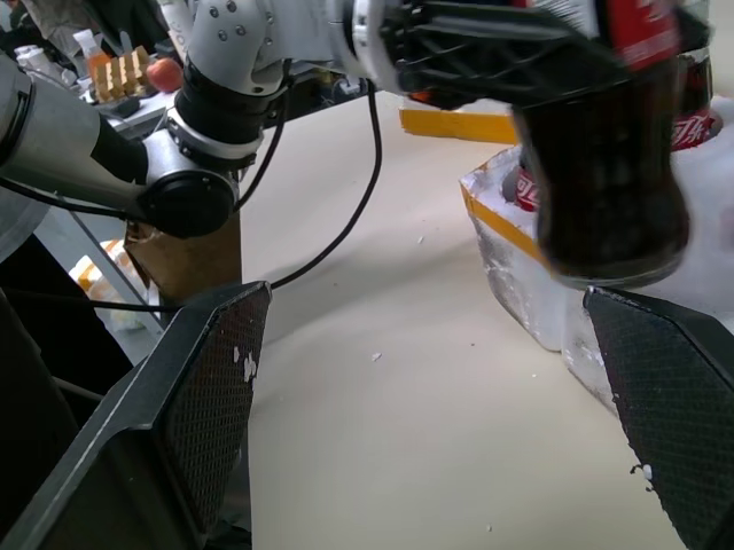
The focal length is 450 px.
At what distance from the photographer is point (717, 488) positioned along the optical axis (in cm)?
6.3

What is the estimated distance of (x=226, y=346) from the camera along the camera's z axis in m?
0.076

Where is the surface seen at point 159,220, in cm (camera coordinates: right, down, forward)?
(-15.0, -3.8, 33.9)

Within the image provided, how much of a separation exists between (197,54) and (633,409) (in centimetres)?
27.7

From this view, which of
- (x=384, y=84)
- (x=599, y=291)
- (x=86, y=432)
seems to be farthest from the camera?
(x=384, y=84)

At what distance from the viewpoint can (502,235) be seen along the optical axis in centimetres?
27.0

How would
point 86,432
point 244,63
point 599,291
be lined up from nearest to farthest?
point 86,432, point 599,291, point 244,63

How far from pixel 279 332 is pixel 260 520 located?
14.5 cm

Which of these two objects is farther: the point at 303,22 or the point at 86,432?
the point at 303,22

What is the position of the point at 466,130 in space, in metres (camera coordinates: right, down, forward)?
(0.126, -0.165, 0.531)

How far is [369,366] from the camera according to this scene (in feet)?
1.095

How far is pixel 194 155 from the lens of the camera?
1.051 feet

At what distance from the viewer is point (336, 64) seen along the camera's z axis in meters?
0.235

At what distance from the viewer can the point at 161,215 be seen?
33.6 centimetres

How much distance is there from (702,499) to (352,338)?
0.296 meters

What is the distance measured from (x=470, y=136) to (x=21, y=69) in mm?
430

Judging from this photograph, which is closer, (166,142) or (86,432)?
(86,432)

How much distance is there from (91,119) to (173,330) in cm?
29.7

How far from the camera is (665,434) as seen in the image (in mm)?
73

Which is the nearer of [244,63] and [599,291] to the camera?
[599,291]

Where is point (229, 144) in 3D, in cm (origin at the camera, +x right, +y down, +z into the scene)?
(-9.0, -8.8, 31.6)

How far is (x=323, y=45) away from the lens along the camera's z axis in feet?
0.757
